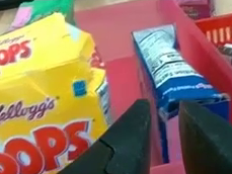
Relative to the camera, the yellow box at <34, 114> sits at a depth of 14.2 centimeters.
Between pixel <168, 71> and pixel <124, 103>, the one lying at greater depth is pixel <124, 103>.
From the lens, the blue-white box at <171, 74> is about 20.4 centimeters away.
